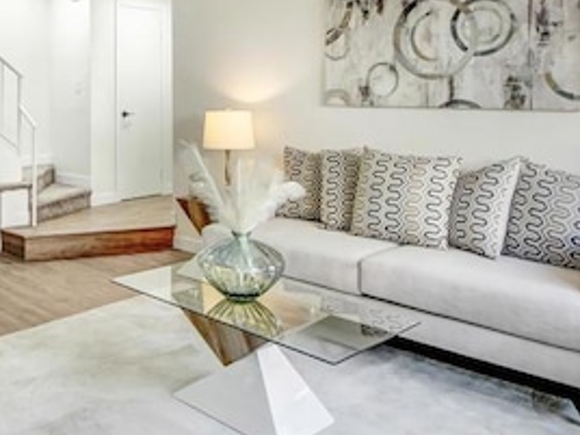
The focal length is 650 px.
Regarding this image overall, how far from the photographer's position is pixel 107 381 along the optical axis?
3.02 metres

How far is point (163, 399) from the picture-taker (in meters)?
2.91

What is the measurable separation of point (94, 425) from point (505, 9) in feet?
10.2

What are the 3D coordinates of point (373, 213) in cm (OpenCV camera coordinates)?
(44, -4, 397)

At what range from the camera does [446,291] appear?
336 centimetres

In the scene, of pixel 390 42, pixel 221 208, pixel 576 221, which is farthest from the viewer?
pixel 390 42

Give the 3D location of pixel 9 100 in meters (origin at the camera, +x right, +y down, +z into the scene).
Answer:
(-2.85, -1.18, 6.17)

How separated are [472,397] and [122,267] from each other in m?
2.74

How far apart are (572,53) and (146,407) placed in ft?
9.31

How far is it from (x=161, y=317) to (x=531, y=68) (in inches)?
98.6

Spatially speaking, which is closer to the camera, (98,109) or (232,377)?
(232,377)

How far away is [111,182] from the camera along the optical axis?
6.70 metres

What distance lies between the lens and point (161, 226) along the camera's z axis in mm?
5663

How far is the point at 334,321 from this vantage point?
277cm

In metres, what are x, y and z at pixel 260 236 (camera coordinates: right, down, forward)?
(-0.19, 0.11, 4.00)

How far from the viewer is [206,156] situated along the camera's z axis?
17.7ft

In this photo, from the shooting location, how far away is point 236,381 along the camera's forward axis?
284cm

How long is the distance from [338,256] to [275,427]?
1.22 metres

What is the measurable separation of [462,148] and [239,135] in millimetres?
1514

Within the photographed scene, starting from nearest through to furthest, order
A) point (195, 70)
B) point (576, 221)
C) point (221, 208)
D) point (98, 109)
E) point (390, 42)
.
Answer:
point (221, 208) → point (576, 221) → point (390, 42) → point (195, 70) → point (98, 109)

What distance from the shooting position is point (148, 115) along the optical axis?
7037 mm

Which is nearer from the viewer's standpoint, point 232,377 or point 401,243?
point 232,377
